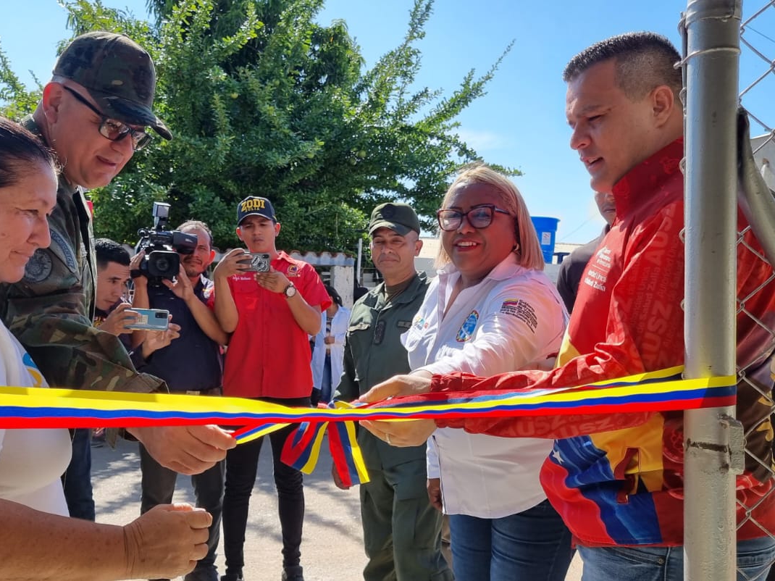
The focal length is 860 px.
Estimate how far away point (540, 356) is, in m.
1.610
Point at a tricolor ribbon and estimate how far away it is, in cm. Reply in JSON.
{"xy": [274, 419], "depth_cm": 104.7}
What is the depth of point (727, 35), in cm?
94.8
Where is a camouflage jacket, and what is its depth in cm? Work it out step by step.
Pixel: (66, 307)
Opposite edges: (22, 122), (89, 389)
Apparent size = √((89 - 22)² + (389 - 122)²) = 275 px
Real size ≈ 43.7 cm
Depth = focal length · real size / apparent size = 860 · 43.7 / 275 = 136.7 cm
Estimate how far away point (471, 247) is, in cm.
175.0
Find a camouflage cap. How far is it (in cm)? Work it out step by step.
Pixel: (114, 77)
Opposite edges: (73, 39), (172, 135)
Apparent size = √((172 - 73)² + (135 - 39)²) = 138 px
Real size ≈ 24.9 cm
Depth = focal length · real size / apparent size = 860 · 24.9 / 138 = 155.2 cm
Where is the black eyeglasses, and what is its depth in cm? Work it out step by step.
Pixel: (114, 125)
Opposite edges: (61, 85), (145, 145)
Apparent size = √((145 - 61)² + (145 - 85)²) = 103 px
Real size ≈ 19.1 cm
Depth = focal length · real size / apparent size = 860 · 19.1 / 103 = 159.5 cm
